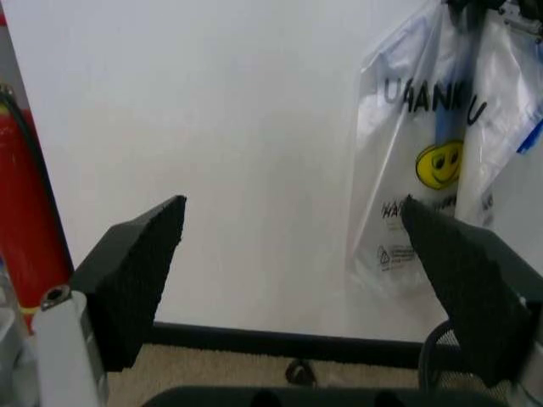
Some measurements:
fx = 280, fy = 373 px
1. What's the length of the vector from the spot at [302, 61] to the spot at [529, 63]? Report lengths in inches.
Roughly 12 inches.
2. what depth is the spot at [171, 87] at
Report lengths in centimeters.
That's 50 centimeters.
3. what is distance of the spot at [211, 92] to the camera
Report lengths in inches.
The depth is 19 inches.
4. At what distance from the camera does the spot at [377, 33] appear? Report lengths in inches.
I'd estimate 17 inches.
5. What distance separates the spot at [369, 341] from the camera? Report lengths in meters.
Close to 0.61 meters.
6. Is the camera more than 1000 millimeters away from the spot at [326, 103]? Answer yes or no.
No
